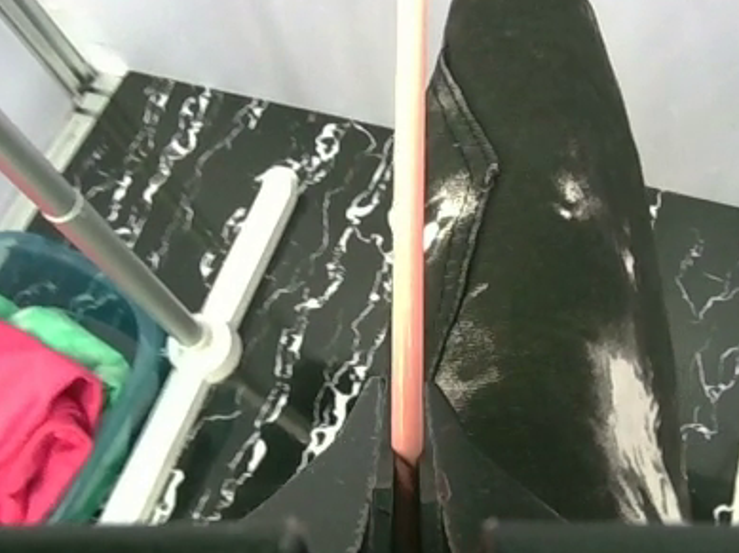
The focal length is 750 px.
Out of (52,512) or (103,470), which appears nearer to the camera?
(52,512)

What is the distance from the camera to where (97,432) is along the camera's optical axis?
1.856ft

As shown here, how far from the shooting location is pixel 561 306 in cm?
19.0

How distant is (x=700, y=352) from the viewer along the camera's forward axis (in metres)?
0.576

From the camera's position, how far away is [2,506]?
531 mm

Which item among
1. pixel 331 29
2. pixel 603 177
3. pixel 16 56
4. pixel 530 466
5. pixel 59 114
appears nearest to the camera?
pixel 530 466

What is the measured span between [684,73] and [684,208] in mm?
152

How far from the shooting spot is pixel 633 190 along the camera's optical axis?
0.213 metres

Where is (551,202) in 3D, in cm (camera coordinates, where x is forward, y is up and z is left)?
(20.4, 2.0, -5.1)

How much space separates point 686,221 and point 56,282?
0.592 meters

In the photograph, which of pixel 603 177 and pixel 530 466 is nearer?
pixel 530 466

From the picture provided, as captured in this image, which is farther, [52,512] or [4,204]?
[4,204]

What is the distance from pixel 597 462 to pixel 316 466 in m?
0.099

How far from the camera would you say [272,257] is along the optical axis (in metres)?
0.704

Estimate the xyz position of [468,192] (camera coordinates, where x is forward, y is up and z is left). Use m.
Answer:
(0.213, 0.024, -0.028)

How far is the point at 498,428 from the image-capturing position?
0.177 metres

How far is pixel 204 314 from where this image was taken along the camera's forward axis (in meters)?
0.671

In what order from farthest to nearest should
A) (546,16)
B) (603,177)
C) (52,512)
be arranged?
1. (52,512)
2. (546,16)
3. (603,177)

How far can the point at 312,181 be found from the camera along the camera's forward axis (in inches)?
28.90

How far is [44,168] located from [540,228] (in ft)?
1.019

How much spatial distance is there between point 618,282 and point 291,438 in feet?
1.519

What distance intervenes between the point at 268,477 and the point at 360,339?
13.8cm

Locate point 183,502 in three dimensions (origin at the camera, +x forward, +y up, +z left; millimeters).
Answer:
(614, -186, 152)
